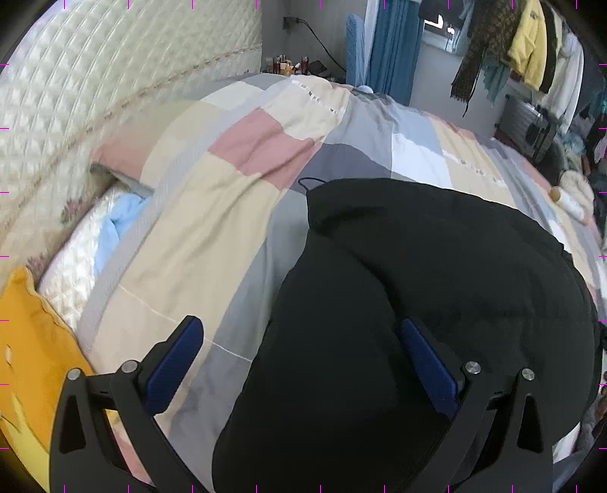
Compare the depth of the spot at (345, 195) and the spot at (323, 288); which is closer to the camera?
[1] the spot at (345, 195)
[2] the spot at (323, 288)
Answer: [2]
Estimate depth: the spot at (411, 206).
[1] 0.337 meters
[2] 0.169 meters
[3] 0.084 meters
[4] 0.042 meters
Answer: [2]
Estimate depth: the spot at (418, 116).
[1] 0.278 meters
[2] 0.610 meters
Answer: [2]
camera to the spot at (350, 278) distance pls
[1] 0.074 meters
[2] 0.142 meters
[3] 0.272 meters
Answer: [2]
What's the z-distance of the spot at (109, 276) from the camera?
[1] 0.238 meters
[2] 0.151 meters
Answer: [1]
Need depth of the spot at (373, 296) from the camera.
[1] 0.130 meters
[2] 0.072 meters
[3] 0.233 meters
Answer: [1]
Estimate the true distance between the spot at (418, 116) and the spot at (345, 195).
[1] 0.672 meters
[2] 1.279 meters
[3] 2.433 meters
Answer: [1]
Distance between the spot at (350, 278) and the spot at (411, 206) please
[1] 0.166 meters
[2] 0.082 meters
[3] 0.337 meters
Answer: [2]
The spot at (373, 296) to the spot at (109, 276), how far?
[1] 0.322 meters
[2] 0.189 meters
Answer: [1]
